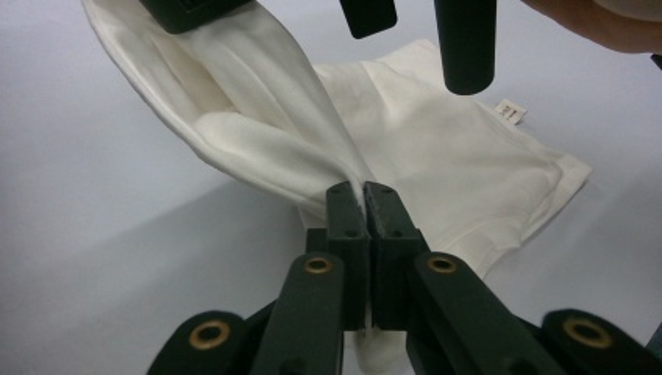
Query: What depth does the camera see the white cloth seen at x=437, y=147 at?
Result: 24.6 centimeters
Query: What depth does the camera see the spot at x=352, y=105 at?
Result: 25.9 centimeters
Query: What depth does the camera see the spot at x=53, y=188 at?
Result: 18.7 centimeters
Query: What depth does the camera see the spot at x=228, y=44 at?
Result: 10.1 centimeters
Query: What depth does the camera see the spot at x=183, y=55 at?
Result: 10.3 centimeters
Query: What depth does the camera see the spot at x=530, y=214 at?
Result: 21.9 centimeters
